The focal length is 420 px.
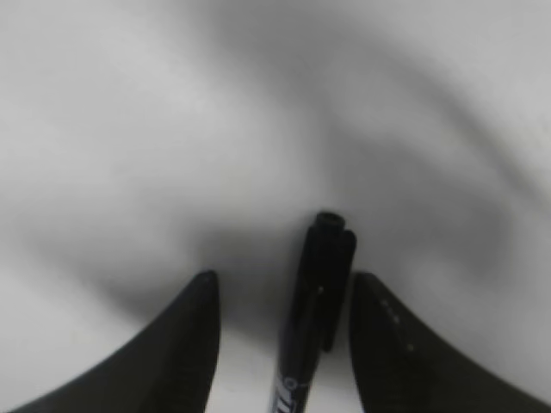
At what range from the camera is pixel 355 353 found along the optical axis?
11.3 cm

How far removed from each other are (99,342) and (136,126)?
66mm

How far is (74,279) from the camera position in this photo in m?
0.117

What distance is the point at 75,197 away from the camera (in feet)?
0.354

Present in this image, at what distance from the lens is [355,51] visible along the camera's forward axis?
0.095 metres

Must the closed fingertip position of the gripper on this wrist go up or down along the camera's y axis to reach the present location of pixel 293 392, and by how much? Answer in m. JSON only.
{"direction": "down", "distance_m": 0.022}

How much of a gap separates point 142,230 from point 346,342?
67 millimetres

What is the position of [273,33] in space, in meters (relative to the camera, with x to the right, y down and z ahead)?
(0.000, -0.035, 0.094)

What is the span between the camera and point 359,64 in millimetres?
96

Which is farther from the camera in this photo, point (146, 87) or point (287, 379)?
point (287, 379)

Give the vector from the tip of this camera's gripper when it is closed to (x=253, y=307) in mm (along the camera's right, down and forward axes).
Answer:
(-9, -2, 0)

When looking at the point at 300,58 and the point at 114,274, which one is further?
the point at 114,274

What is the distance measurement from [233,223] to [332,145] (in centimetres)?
3.2

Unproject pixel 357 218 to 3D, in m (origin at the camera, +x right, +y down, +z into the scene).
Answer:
(0.021, 0.007, 0.110)

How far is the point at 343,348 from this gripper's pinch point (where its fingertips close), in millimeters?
21

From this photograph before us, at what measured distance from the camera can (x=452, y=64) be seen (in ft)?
0.317

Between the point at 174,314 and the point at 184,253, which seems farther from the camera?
the point at 184,253

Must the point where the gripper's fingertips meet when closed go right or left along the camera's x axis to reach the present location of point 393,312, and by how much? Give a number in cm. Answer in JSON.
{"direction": "right", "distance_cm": 2.3}

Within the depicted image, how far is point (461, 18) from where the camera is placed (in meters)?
0.093

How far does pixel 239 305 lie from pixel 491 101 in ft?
0.273

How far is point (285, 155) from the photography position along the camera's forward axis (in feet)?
0.341

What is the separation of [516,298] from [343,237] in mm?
55

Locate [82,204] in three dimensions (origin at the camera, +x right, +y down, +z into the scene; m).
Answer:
(-0.049, 0.003, 0.109)

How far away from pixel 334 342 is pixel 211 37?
0.293 ft

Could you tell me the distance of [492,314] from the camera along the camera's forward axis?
0.397ft
